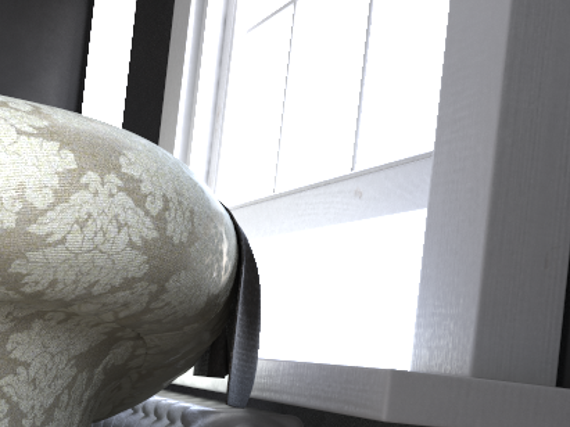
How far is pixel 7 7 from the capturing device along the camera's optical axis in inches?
212

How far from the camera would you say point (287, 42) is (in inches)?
113

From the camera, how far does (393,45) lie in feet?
7.62

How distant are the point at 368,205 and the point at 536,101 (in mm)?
581

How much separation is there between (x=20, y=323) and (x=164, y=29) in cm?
296

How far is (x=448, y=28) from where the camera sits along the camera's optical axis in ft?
6.15

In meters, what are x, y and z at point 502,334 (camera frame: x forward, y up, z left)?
(1.67, -0.16, -0.29)

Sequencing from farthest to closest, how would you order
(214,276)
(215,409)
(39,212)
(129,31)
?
(129,31) > (215,409) > (214,276) > (39,212)

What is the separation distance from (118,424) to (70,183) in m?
1.38

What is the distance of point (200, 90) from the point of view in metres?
3.24

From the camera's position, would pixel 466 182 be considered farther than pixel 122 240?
Yes

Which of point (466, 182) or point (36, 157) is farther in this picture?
point (466, 182)

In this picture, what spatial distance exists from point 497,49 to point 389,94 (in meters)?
0.59

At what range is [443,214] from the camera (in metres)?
1.80

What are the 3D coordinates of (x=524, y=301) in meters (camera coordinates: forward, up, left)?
(1.69, -0.12, -0.33)

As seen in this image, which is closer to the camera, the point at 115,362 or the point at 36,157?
the point at 36,157

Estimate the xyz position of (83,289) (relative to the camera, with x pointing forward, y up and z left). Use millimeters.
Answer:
(1203, -74, 198)

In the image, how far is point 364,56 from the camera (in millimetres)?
2418

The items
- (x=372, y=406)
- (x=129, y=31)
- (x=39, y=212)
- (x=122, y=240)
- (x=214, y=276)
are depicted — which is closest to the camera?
(x=39, y=212)

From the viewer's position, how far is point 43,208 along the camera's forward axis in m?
1.11

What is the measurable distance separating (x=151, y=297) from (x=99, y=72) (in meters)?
4.21

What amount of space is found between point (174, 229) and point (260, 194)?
1.65 meters

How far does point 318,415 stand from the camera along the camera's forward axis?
8.07 ft
